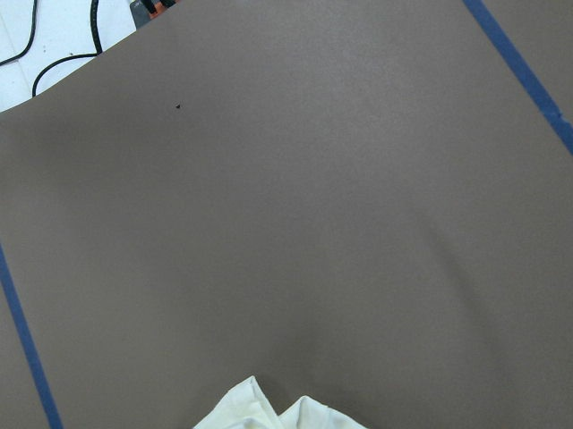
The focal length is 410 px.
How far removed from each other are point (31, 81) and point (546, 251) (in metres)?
0.54

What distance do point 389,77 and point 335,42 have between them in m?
0.05

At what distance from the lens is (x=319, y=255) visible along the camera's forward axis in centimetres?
28.1

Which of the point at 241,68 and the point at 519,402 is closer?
the point at 519,402

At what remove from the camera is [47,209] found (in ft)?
1.08

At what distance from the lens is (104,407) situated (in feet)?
0.97

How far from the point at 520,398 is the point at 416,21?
0.829 feet

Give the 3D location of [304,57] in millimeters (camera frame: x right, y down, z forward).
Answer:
(13, -114, 303)

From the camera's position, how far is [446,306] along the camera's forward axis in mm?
260

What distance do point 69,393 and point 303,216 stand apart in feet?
0.71

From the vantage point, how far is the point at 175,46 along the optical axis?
327mm

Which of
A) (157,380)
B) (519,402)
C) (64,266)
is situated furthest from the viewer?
(64,266)

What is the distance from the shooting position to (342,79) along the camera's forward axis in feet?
0.96

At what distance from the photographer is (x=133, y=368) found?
0.973 feet

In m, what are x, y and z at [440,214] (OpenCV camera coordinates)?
(0.099, 0.001, 0.268)

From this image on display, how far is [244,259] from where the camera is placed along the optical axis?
0.29 meters

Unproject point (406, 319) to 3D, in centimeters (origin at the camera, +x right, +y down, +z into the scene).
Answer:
(7.6, 6.8, 26.3)

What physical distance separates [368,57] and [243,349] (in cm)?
22.2

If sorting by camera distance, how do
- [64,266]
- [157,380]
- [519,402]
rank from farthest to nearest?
[64,266], [157,380], [519,402]

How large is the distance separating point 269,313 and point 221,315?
0.03 meters

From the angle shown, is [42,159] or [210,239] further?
[42,159]

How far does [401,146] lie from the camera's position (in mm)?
279
